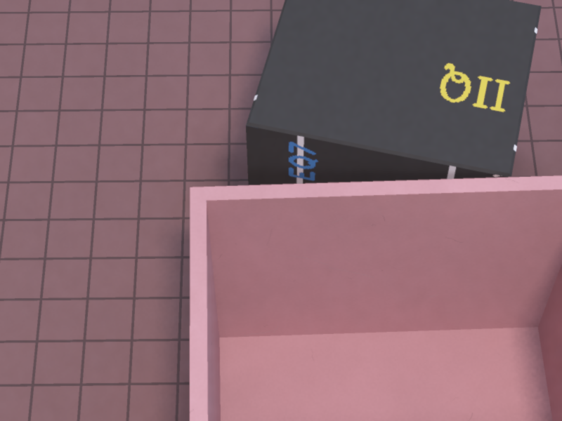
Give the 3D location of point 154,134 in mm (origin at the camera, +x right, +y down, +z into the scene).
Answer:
(-47, -28, 477)

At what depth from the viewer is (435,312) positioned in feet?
1.376

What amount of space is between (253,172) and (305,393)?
0.076 meters

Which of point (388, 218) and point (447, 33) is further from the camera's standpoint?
point (447, 33)

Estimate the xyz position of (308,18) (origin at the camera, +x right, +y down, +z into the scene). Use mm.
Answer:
(8, -60, 400)

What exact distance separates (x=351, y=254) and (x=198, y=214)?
0.055 m

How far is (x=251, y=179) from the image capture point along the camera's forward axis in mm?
404

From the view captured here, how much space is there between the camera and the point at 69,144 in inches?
18.67

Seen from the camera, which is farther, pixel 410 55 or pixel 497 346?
pixel 497 346

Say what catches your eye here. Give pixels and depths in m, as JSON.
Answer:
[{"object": "box", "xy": [391, 91], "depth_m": 0.385}]

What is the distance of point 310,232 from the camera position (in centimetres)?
37.3

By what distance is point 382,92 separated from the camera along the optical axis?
38.5cm

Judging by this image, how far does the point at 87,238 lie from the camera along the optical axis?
1.487 feet

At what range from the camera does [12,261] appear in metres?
0.448

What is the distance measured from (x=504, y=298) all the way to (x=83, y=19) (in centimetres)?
20.3

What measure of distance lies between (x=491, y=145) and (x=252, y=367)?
0.365 ft

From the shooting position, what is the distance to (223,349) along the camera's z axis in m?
0.427

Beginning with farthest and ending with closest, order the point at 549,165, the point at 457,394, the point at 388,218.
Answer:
the point at 549,165 > the point at 457,394 > the point at 388,218
